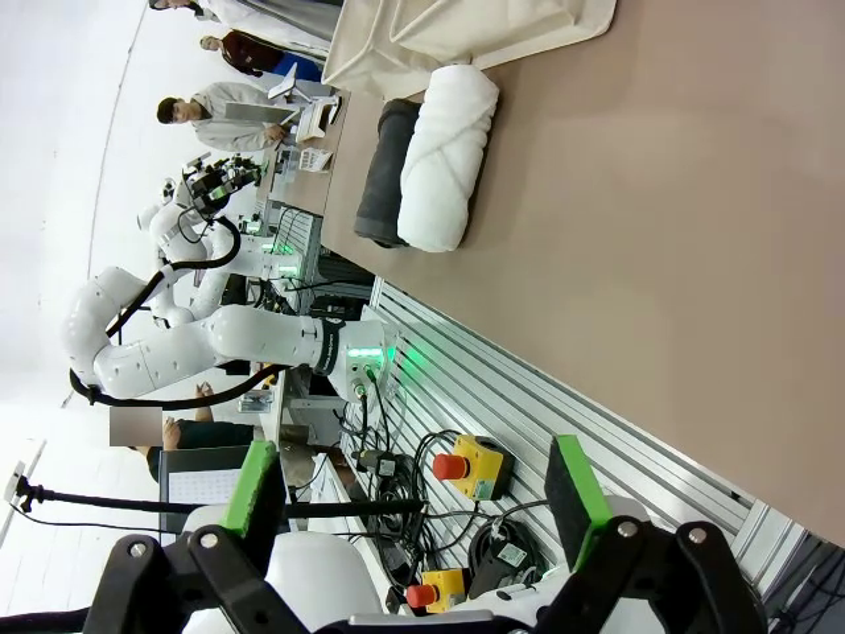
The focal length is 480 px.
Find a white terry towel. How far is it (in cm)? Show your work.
Position in the image: (444, 157)
Edges: (409, 148), (479, 166)
Size in pixels = sqrt((479 - 409)**2 + (166 - 148)**2) = 72 px
Actual size ~ 8.3 cm
Depth = focal length * actual size / size in pixels = 480 * 8.3 / 72 = 55.3 cm
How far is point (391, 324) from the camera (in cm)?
109.9
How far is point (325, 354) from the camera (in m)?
1.035
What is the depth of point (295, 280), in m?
2.181
